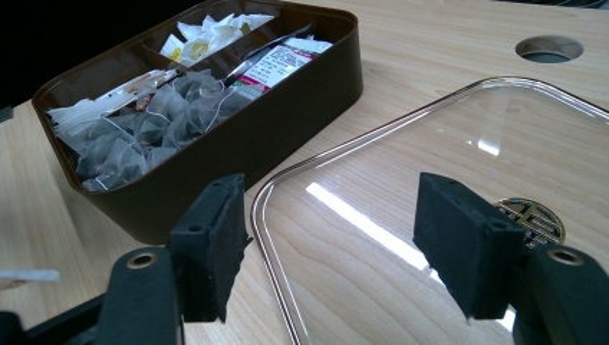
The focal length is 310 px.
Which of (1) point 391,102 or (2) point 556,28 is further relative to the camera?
(2) point 556,28

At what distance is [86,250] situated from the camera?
0.240 metres

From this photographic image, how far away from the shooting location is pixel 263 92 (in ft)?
0.703

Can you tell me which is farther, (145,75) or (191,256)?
(145,75)

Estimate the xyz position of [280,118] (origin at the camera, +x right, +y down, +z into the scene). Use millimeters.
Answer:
(-17, -40, 233)

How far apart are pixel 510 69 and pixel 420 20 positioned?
0.140m

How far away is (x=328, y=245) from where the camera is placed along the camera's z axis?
0.197m

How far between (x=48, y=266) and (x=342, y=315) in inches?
8.99

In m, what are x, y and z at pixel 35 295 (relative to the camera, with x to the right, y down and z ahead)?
(-0.193, 0.088, 0.223)

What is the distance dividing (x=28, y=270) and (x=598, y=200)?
39.1 cm

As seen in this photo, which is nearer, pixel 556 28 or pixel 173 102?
pixel 173 102

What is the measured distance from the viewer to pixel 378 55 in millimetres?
339

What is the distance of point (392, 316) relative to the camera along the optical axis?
16.1cm

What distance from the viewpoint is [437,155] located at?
0.225m

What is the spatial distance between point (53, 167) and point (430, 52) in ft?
1.363

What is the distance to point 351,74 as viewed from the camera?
26.7 cm

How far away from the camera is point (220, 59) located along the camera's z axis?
31.4 centimetres

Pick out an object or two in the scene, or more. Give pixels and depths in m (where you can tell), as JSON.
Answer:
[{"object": "clear lid", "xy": [460, 151]}, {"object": "brown compartmented box", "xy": [287, 122], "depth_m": 0.240}, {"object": "gold emblem", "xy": [530, 219], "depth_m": 0.149}, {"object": "wooden table", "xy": [431, 43], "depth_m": 0.331}]
